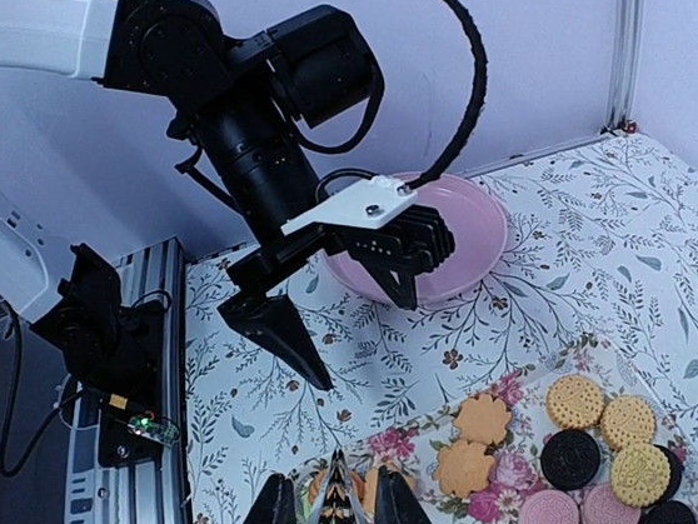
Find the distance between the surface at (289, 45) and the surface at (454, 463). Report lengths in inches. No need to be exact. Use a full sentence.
The segment joining the surface at (289, 45) and the surface at (454, 463) has a length of 12 inches.
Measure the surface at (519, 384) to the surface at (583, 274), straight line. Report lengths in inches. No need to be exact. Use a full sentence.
The vector from the surface at (519, 384) to the surface at (583, 274) has a length of 6 inches.
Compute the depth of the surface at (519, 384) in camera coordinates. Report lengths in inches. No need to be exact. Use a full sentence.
The surface at (519, 384) lies at roughly 13 inches from the camera.
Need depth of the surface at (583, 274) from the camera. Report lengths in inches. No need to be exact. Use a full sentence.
The surface at (583, 274) has a depth from the camera of 15 inches.
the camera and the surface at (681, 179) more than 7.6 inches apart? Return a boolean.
true
